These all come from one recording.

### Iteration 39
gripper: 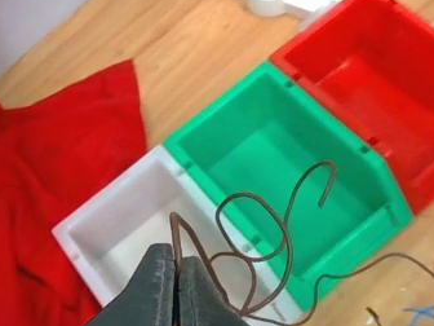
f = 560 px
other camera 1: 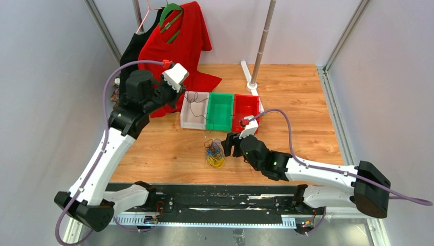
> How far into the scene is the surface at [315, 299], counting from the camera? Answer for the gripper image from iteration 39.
44.8 centimeters.

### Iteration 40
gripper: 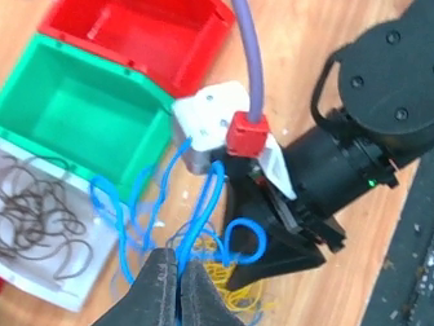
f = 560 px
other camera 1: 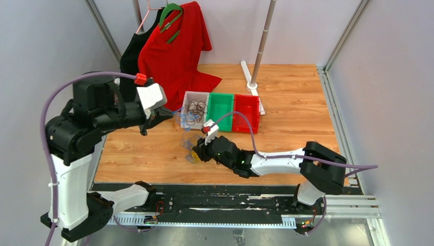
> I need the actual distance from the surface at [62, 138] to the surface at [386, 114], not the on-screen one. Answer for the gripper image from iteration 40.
44.9 centimeters.
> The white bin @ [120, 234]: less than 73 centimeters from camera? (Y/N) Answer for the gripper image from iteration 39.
Y.
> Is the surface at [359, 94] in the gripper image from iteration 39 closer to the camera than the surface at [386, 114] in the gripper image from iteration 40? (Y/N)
N.
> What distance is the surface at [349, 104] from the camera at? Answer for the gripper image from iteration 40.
28.7 centimeters.
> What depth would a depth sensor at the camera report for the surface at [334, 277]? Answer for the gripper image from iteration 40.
55.2 centimeters.
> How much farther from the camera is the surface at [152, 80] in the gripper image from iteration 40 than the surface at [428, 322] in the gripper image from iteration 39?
12.4 centimeters.
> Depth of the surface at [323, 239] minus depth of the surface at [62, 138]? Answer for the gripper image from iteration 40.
-26.3 centimeters.
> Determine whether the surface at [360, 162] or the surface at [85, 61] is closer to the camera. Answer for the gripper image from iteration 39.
The surface at [360, 162].
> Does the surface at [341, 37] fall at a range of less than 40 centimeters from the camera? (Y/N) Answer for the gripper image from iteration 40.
N.
